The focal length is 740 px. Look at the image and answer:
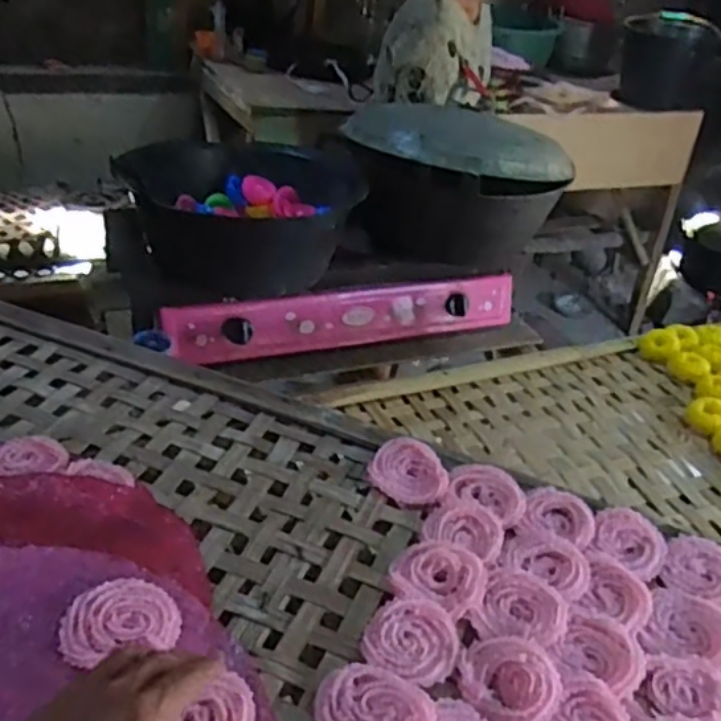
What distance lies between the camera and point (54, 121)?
206.8cm

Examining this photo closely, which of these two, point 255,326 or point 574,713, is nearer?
point 574,713

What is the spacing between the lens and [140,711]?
37.0 cm

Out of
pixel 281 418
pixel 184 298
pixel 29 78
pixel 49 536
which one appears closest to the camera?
pixel 49 536

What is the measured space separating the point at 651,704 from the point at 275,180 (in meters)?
1.035

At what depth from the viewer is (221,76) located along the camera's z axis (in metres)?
1.862

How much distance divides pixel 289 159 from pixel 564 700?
1020 mm

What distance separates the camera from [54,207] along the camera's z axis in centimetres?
186.7

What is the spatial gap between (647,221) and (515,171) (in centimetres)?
150.0

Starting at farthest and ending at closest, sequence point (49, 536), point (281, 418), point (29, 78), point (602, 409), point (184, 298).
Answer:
point (29, 78) → point (184, 298) → point (602, 409) → point (281, 418) → point (49, 536)

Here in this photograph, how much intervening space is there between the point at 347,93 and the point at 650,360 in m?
1.249

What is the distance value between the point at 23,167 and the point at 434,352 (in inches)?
53.30

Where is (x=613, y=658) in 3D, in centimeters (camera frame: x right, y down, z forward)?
(18.9, 22.2, 55.5)

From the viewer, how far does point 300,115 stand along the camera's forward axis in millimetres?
1732

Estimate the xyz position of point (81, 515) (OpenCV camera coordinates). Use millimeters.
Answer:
(-230, 127, 612)

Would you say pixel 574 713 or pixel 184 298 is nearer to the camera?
pixel 574 713

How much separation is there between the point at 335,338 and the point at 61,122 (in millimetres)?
1281

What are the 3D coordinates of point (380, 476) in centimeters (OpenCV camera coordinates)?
(1.9, 11.1, 70.6)

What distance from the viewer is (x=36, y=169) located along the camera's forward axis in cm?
208.1

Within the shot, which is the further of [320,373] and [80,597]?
[320,373]

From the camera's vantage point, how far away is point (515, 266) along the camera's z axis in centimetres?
140.1

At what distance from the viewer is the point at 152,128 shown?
88.07 inches

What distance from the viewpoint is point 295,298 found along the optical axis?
1.256 meters
